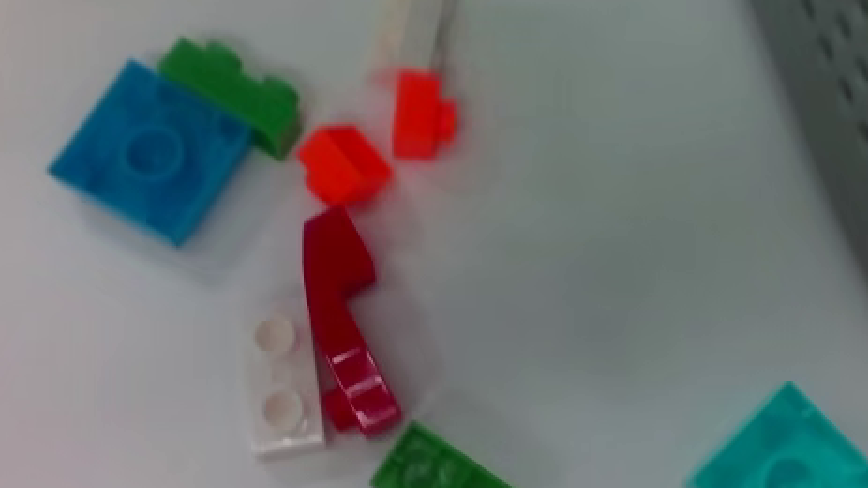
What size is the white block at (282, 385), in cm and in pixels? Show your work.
Physical span: about 3.0 cm
Endpoints: (275, 312), (290, 454)
Span in the image = sqrt((290 - 275)^2 + (454 - 312)^2) = 143 px
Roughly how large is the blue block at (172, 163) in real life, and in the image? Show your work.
Physical span: about 3.3 cm
Endpoints: (91, 115), (218, 190)
Span in the image = sqrt((218 - 91)^2 + (190 - 115)^2) = 147 px
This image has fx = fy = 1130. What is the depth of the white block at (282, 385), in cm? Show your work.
Depth = focal length * physical span / span in the image = 1130 * 3.0 / 143 = 23.7 cm
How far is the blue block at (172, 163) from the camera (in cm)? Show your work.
Depth = focal length * physical span / span in the image = 1130 * 3.3 / 147 = 25.4 cm
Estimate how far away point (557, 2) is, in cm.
28.5
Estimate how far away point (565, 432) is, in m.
0.250
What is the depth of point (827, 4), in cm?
23.8
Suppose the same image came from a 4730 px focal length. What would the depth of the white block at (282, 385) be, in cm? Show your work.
Depth = focal length * physical span / span in the image = 4730 * 3.0 / 143 = 99.2 cm
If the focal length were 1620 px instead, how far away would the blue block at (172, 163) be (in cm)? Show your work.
Depth = focal length * physical span / span in the image = 1620 * 3.3 / 147 = 36.4 cm
